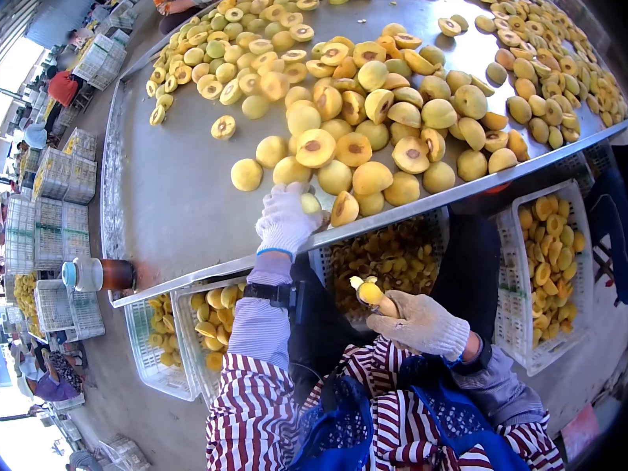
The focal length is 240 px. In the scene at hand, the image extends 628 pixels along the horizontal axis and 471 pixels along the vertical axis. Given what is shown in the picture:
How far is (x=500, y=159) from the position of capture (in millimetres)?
323

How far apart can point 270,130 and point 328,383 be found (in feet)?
1.82

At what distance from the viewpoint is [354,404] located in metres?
0.31

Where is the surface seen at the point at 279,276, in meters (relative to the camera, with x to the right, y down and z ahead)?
(-0.046, 0.055, 0.322)

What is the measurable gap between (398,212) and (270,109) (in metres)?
0.39

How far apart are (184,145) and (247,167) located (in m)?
0.28

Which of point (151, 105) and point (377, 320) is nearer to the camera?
point (377, 320)

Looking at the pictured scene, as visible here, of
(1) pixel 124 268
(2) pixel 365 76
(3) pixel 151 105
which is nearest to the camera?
(2) pixel 365 76

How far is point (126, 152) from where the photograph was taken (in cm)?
68.4

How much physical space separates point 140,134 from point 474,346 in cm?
105.9

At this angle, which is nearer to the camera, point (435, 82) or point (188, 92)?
point (435, 82)

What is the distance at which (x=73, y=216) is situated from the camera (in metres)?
1.18

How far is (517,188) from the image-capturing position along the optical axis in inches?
23.91

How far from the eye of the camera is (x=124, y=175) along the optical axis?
67.1 centimetres

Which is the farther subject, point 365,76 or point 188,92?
point 188,92

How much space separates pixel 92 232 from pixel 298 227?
6.474ft

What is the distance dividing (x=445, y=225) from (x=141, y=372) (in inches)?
49.39

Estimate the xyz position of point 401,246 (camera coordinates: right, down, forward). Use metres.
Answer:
(0.252, 0.031, 0.665)

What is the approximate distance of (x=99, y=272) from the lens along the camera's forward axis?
463 mm

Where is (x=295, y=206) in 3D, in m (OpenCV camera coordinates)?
(-0.030, -0.047, 0.401)

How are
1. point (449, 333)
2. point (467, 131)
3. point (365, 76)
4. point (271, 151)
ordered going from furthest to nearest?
point (271, 151)
point (365, 76)
point (467, 131)
point (449, 333)

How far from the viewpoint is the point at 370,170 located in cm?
39.3

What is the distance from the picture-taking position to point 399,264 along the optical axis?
65.9 centimetres
